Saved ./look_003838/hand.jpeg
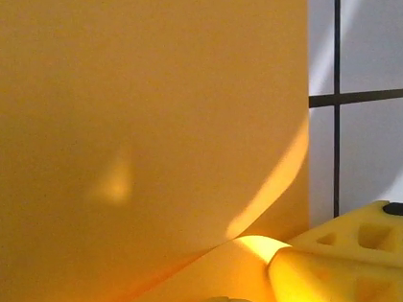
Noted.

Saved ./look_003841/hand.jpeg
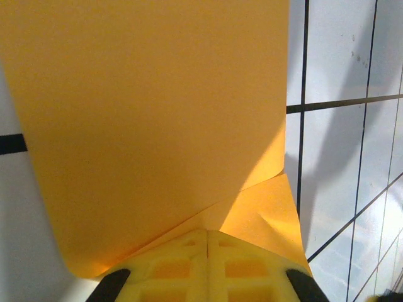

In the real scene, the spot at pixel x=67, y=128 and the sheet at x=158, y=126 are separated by 1.0 inches, point to point.
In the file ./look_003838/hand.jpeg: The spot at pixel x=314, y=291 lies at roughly 3.9 inches from the camera.
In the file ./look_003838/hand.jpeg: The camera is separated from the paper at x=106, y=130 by 3.2 inches.
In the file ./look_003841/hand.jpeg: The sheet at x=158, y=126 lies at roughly 3.0 inches from the camera.
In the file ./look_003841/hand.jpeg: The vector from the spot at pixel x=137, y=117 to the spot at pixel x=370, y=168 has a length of 9.3 inches.
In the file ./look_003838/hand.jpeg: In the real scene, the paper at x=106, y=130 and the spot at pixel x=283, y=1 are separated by 2.7 inches, point to point.
